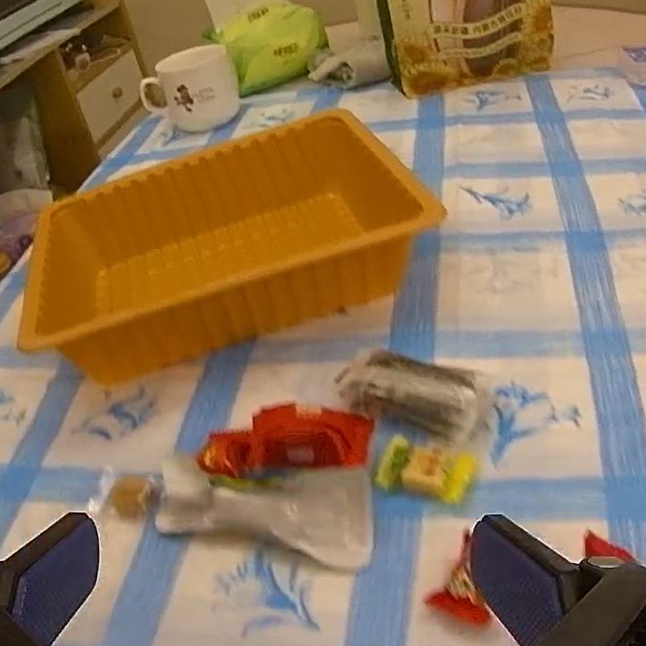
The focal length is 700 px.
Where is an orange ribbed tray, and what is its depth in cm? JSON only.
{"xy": [63, 263], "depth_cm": 51.6}
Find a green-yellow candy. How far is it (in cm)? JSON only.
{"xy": [428, 473], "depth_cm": 33.5}
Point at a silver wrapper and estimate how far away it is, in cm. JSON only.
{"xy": [276, 513], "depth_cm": 32.7}
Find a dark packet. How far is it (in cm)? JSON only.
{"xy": [417, 387], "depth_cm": 36.4}
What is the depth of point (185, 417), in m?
0.419
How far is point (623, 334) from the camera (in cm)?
38.6
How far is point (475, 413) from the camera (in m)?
0.346
